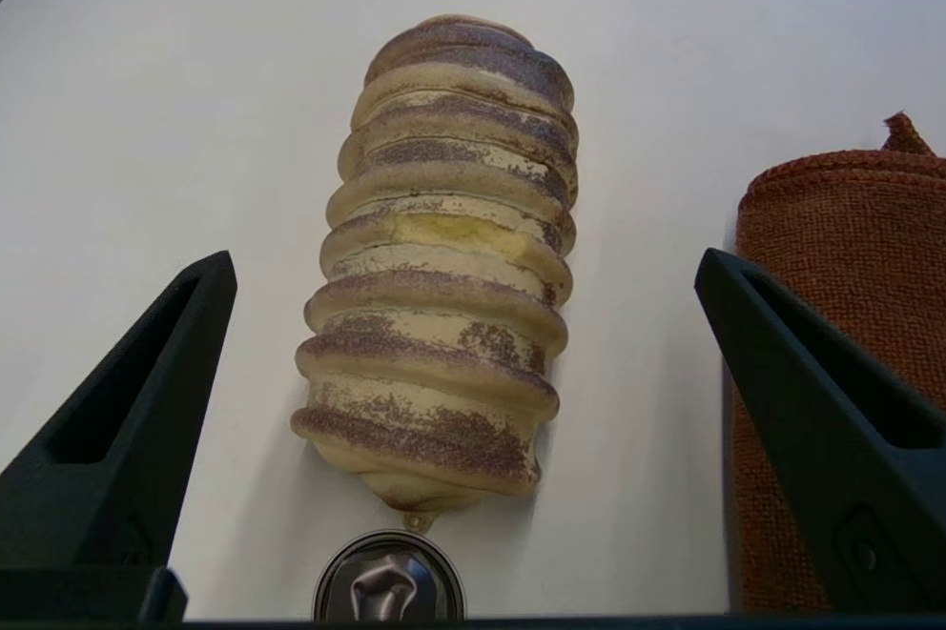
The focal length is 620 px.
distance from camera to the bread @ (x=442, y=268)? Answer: I'd estimate 14.6 cm.
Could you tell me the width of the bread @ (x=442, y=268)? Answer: Looks like 6.7 cm.
